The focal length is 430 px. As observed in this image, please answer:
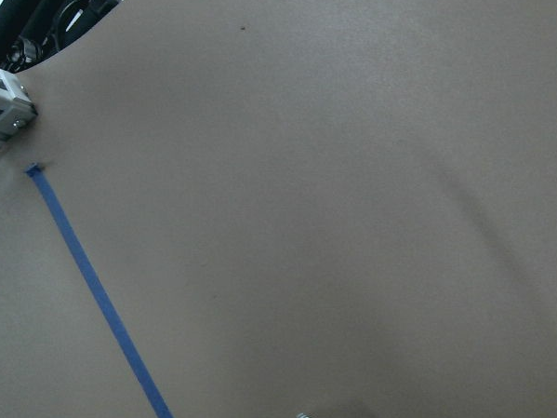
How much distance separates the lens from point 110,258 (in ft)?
0.992

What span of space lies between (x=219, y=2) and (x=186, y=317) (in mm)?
214

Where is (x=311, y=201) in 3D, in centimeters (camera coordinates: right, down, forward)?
(2.0, -0.5, 26.8)

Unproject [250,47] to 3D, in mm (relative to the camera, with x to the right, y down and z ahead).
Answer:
(-18, -107, 284)

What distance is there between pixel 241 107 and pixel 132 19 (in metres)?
0.109

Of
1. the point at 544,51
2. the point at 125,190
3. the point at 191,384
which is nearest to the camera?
the point at 544,51

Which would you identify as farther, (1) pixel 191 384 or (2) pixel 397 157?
(1) pixel 191 384

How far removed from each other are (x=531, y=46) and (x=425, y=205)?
10.6cm

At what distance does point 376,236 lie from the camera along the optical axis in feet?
0.843

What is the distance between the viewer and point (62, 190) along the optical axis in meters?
0.315

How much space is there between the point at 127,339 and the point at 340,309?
5.86 inches

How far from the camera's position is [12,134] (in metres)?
0.324

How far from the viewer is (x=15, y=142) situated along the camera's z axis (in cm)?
32.7

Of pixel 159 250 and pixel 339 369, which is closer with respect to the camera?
pixel 339 369

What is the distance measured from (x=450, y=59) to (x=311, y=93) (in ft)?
0.275

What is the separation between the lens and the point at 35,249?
31.9cm

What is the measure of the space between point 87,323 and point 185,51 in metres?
0.203

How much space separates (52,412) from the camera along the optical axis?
1.011ft

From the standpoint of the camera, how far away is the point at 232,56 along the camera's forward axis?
28.7 centimetres

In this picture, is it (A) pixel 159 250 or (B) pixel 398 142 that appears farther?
(A) pixel 159 250

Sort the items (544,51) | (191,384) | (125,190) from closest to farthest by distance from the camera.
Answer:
(544,51)
(191,384)
(125,190)

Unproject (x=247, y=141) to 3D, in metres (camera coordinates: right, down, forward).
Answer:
(-0.020, -0.044, 0.281)

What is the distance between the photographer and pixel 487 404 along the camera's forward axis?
9.28 inches
